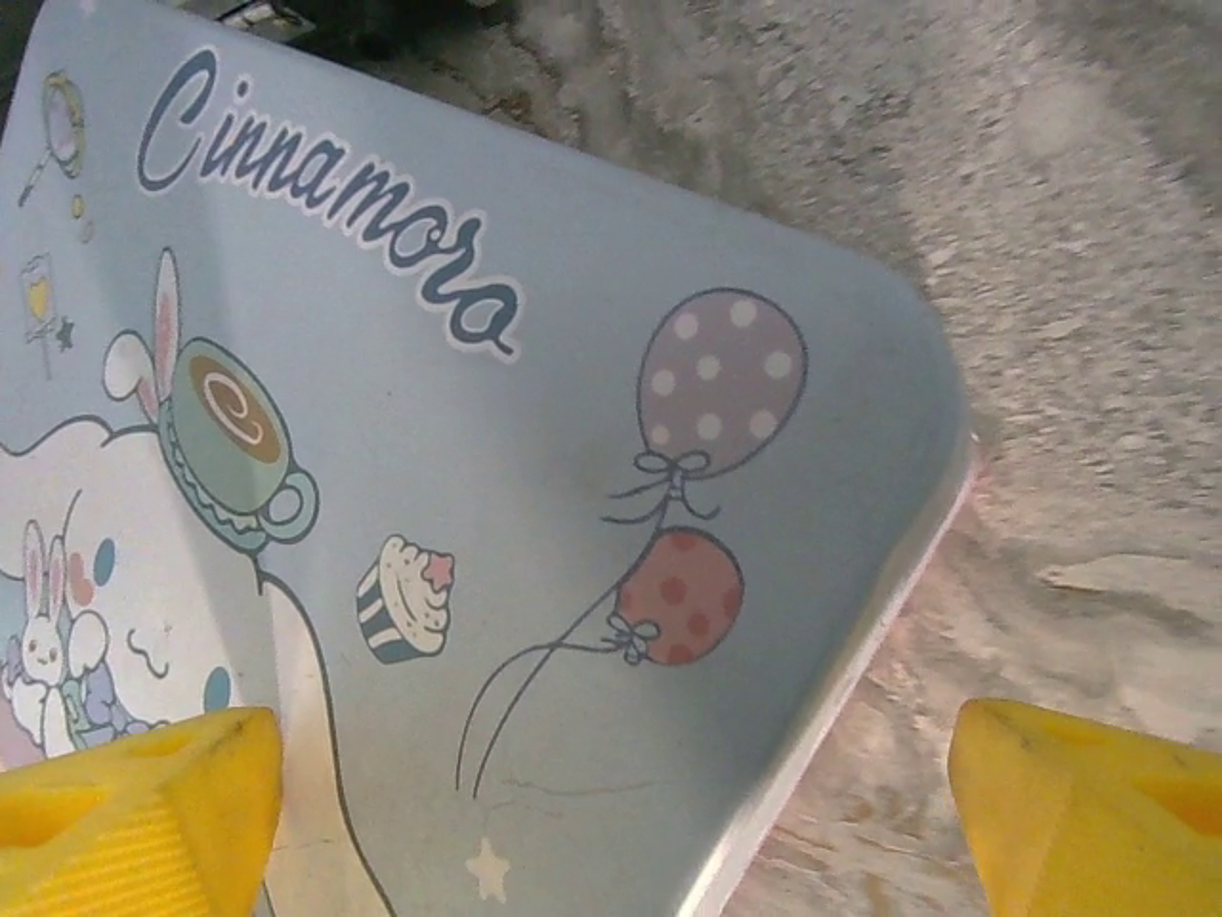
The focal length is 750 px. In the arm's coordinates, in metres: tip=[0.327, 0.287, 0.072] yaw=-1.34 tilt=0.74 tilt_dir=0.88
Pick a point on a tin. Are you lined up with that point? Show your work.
Tin: at (480, 480)
Where the gripper would land if it went straight down: (622, 741)
Offset right in the picture: about -0.008 m
Offset up in the picture: about 0.032 m
Picture right, in the arm's axes = (cos(yaw), sin(yaw)) = (cos(-1.34), sin(-1.34)) = (0.229, -0.973)
Picture up, in the arm's axes = (-sin(yaw), cos(yaw)) = (0.973, 0.229)
Move = offset right * picture right + offset up * picture up = -0.008 * (0.229, -0.973) + 0.032 * (0.973, 0.229) = (0.029, 0.015) m
Goal = tip + move = (0.327, 0.287) + (0.029, 0.015) = (0.356, 0.302) m
Length of the move = sqrt(0.029^2 + 0.015^2) = 0.033 m
Lined up (within 0.02 m)? 0.033 >= 0.02, so no
